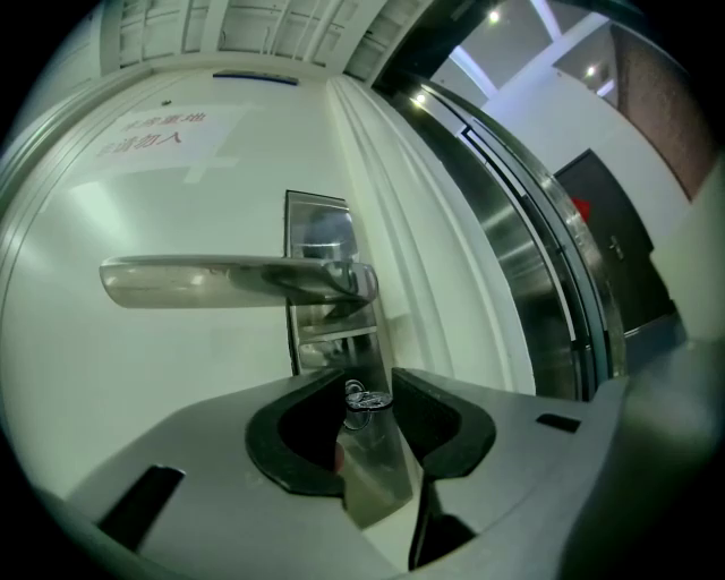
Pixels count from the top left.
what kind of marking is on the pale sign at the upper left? red chinese characters
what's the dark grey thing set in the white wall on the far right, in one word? door
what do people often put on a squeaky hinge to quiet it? a bit of oil
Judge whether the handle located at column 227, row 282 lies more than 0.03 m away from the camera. Yes.
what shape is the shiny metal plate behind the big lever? it's a tall, narrow rectangle.
